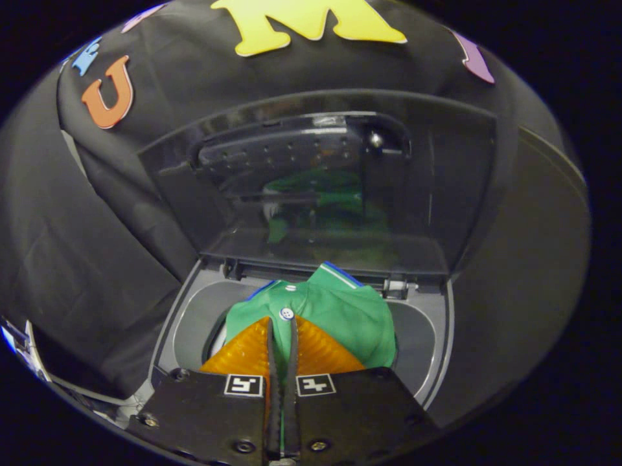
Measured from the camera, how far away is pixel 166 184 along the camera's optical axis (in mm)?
204

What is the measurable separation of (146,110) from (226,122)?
0.525 meters

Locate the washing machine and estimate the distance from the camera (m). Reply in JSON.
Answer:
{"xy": [192, 316], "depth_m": 0.272}

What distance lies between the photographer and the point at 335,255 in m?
0.248

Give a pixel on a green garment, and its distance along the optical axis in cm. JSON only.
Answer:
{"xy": [345, 316], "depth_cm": 13.4}

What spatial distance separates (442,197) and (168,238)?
1.049 meters

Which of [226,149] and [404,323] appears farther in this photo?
[404,323]

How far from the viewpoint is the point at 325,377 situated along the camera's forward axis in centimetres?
6.3

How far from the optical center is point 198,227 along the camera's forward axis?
0.849 ft

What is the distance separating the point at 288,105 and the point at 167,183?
180 mm

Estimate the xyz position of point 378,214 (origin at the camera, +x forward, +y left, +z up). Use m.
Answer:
(0.194, -0.066, 0.020)

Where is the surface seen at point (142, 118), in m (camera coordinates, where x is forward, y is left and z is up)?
(0.358, 0.476, 0.397)

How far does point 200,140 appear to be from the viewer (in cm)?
15.7

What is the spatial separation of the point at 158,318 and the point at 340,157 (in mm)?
1376

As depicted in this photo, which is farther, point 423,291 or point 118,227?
point 118,227

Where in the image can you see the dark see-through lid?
(317, 188)

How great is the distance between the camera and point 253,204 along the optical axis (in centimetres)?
21.4

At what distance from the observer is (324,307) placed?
5.44 inches

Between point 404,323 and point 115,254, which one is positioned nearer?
point 404,323

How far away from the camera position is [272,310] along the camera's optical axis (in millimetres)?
133
